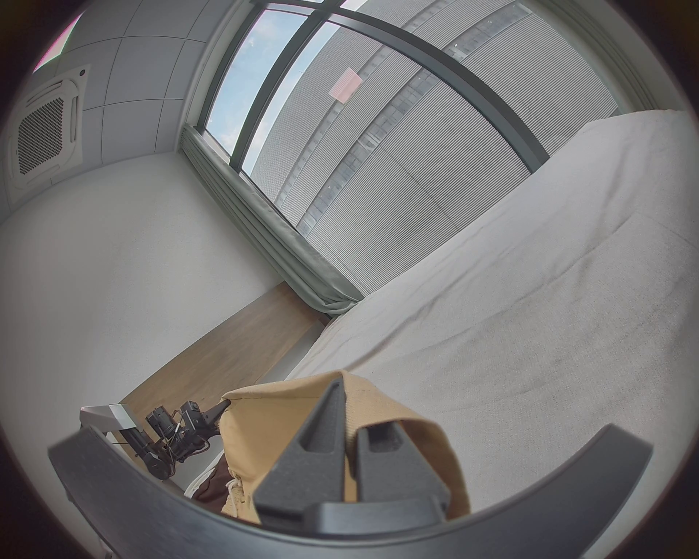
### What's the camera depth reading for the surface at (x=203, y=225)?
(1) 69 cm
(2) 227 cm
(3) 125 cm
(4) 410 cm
(3)

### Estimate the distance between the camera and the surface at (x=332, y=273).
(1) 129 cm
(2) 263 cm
(1)

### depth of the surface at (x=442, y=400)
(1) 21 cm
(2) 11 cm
(1)

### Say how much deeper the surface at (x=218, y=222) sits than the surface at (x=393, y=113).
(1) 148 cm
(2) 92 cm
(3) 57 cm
(3)

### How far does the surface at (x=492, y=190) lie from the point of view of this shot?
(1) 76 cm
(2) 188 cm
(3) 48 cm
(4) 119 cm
(1)

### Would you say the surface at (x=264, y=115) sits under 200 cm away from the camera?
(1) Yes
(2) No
(1)

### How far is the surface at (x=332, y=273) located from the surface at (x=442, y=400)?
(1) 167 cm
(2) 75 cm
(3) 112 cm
(3)

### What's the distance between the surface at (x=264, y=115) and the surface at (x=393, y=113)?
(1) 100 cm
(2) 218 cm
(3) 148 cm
(1)

